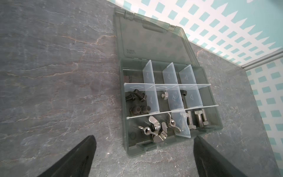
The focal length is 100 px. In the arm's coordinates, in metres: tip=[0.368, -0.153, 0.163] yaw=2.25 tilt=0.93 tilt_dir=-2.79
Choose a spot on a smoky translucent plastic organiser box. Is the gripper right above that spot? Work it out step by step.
Smoky translucent plastic organiser box: at (134, 150)
Where the gripper would land: (115, 135)
Offset right in the picture: about 0.036 m
Offset up in the picture: about -0.027 m
Picture right, in the arm's axes = (cos(yaw), sin(yaw)) = (cos(2.25), sin(2.25)) = (-0.628, 0.778)
Picture up, in the arm's axes = (-sin(yaw), cos(yaw)) = (-0.778, -0.628)
Move = offset right * picture right + offset up * picture up = 0.036 * (-0.628, 0.778) + (-0.027) * (-0.778, -0.628) = (-0.002, 0.045) m
Target = tip + move = (0.368, -0.153) + (-0.002, 0.045) = (0.366, -0.108) m
Distance to move = sqrt((-0.002)^2 + 0.045^2) = 0.045 m
Lined up (within 0.02 m)? 0.045 >= 0.02, so no
